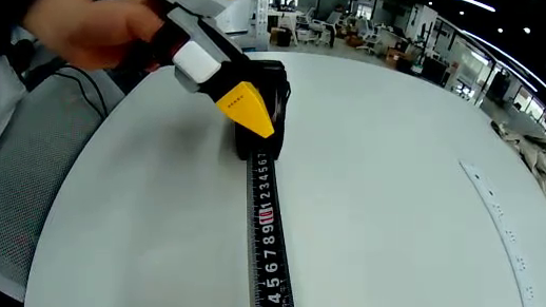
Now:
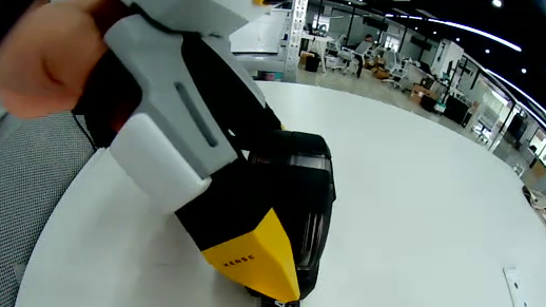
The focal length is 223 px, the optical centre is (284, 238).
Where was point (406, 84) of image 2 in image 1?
[380, 49]
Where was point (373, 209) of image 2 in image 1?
[329, 117]
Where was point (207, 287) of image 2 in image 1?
[211, 163]
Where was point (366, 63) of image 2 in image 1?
[338, 33]
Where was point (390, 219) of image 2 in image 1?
[343, 122]
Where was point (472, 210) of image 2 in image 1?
[425, 124]
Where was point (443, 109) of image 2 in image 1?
[420, 70]
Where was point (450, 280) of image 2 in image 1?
[401, 158]
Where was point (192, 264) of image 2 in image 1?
[200, 154]
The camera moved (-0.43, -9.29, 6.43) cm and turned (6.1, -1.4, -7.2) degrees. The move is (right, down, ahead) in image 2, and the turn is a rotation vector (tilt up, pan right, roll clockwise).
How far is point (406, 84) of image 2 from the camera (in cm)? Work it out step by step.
Same point in image 1: (380, 49)
Lens distortion: too large to triangulate
Estimated depth ≈ 344.7 cm
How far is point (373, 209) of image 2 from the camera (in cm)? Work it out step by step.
Same point in image 1: (329, 117)
Lens distortion: too large to triangulate
Estimated depth ≈ 20.5 cm
